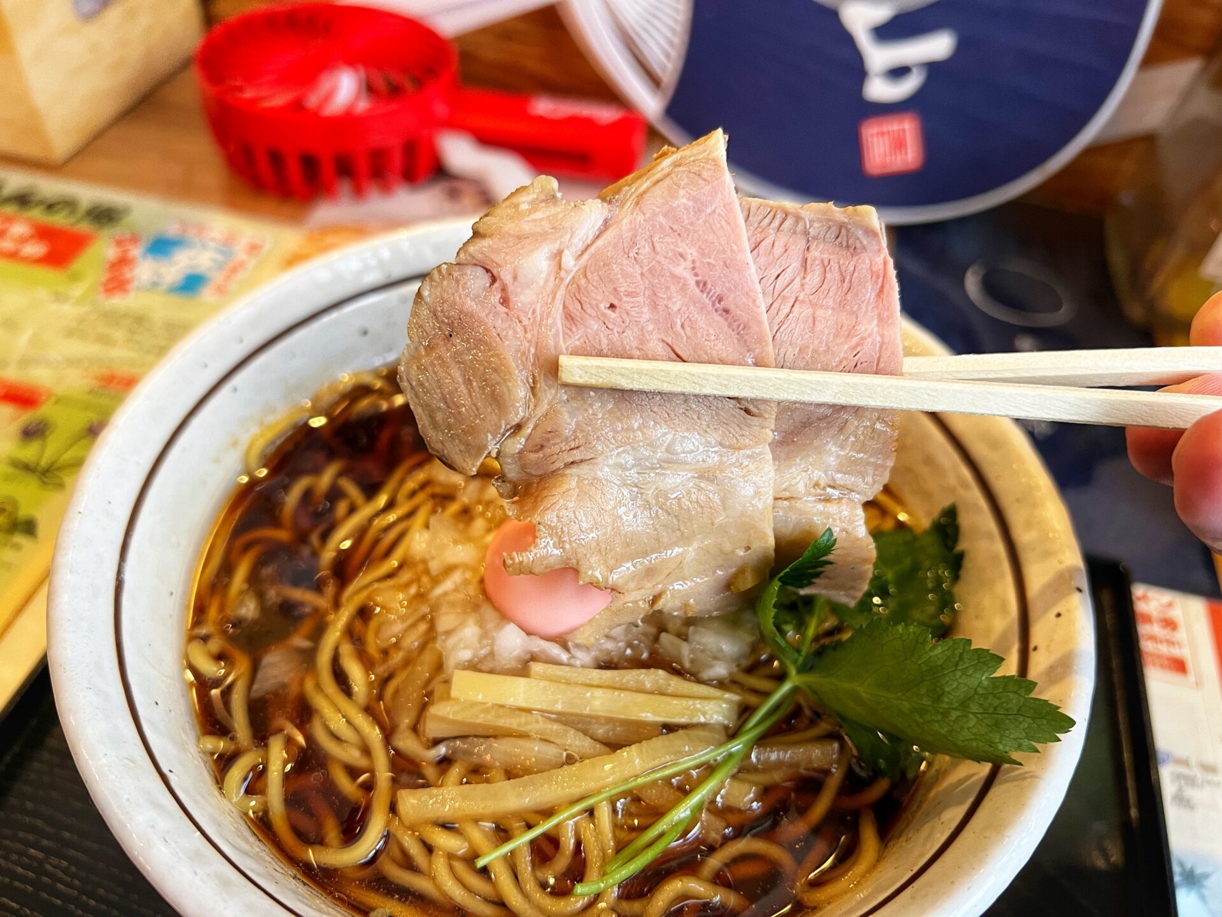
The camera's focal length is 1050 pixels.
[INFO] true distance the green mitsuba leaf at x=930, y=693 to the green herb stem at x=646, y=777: 56 millimetres.
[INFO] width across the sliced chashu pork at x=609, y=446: 62 millimetres.
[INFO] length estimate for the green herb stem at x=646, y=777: 71 millimetres.
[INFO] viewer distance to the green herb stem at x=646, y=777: 202 millimetres.
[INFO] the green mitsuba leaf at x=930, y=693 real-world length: 48 millimetres.
